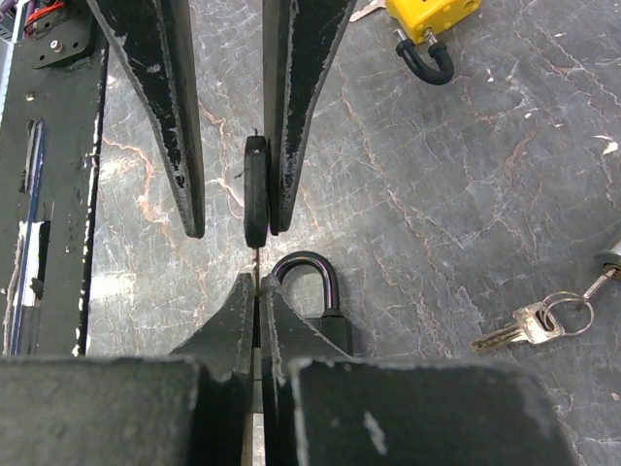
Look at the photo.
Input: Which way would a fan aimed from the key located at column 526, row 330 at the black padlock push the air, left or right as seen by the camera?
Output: left
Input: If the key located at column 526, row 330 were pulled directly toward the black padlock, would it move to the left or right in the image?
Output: left
